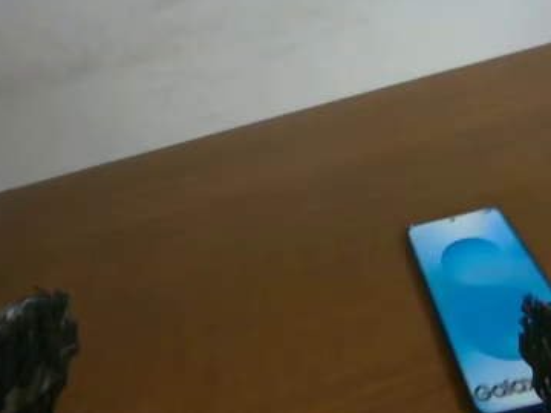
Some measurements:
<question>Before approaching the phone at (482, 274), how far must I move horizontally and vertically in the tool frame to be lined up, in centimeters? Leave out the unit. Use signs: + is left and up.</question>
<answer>-12.1, -15.7</answer>
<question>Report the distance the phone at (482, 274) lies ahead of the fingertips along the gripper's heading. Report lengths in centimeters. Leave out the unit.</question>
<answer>19.9</answer>
